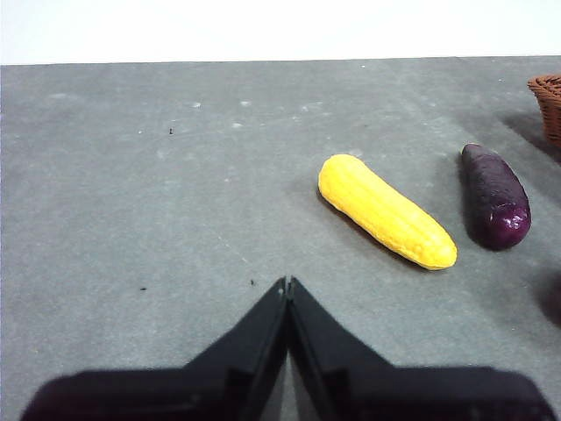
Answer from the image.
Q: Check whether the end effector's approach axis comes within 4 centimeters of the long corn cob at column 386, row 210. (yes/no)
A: no
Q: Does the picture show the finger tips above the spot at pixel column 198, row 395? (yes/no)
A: Yes.
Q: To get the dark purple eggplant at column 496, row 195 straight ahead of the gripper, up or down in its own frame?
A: Move the gripper down.
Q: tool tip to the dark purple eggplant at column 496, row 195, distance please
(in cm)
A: 24.6 centimeters away.
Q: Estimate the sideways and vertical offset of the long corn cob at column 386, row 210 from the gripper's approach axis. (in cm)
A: Move the gripper 7.2 centimeters to the right and 3.0 centimeters down.
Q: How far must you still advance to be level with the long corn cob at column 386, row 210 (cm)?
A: Roughly 15.8 centimeters.
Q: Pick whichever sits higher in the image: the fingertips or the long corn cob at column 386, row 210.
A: In the image, the long corn cob at column 386, row 210 appears higher than the fingertips.
